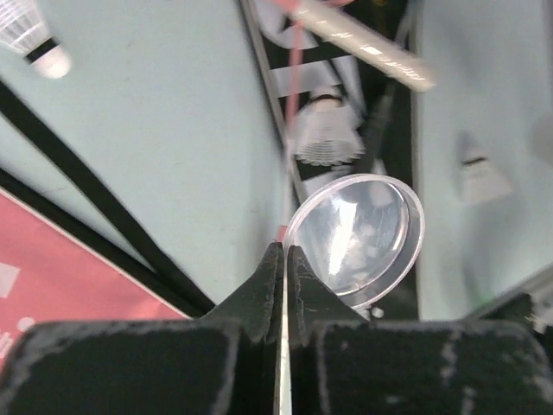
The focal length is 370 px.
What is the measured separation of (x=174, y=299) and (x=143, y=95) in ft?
0.61

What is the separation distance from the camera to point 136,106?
0.33m

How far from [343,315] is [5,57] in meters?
0.34

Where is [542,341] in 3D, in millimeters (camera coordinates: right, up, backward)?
(340, -171, -456)

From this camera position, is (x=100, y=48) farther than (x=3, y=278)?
Yes

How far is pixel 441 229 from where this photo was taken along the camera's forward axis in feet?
1.63

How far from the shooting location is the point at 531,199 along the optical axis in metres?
0.58

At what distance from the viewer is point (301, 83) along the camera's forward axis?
15.13 inches

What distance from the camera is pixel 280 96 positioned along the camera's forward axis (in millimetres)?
374

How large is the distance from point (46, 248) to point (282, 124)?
235 millimetres

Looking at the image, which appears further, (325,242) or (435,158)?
(435,158)

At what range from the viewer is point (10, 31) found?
267 mm

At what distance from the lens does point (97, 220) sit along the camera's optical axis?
32.6 cm

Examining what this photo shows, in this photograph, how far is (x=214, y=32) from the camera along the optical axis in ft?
1.17

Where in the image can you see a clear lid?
(362, 232)

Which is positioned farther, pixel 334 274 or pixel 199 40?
pixel 199 40

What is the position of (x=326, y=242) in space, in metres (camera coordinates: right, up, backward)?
(0.022, -0.015, -0.159)

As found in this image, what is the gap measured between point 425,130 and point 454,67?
0.336 feet
